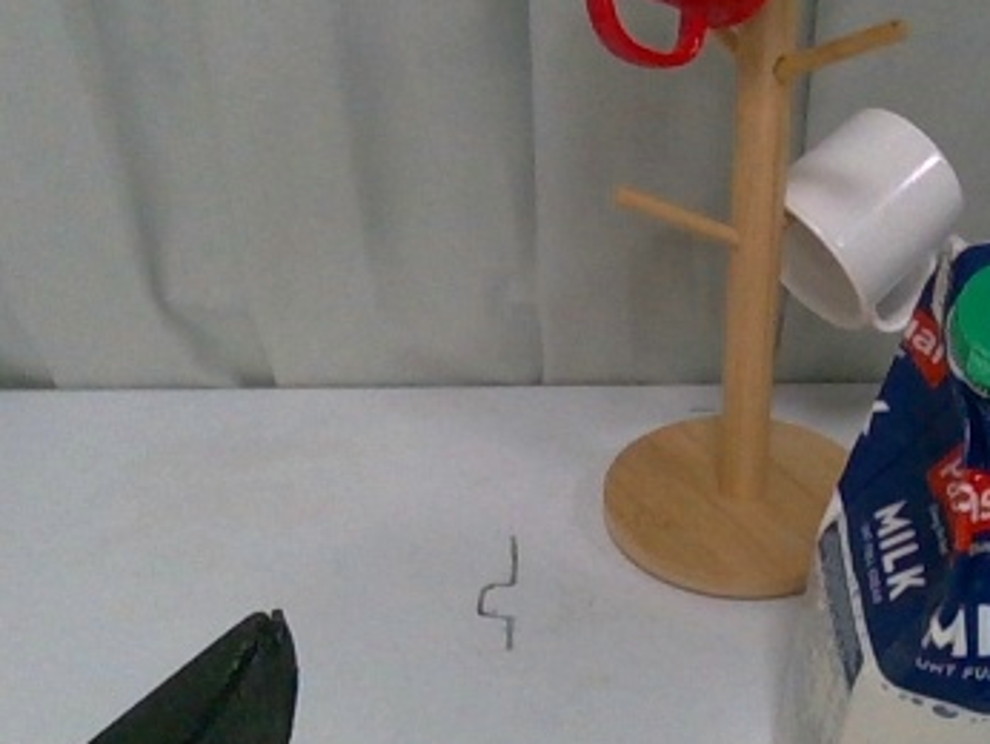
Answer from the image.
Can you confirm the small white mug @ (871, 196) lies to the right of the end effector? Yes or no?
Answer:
Yes
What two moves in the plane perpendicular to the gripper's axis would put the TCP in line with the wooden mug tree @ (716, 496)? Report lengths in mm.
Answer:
28 millimeters to the right, 232 millimeters down
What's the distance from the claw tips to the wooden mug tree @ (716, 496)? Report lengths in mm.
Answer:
416 millimeters
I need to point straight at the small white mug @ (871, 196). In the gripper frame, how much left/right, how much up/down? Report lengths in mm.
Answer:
83 millimeters to the right, 90 millimeters down
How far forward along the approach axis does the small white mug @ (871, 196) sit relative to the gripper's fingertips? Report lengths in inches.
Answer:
13.6 inches
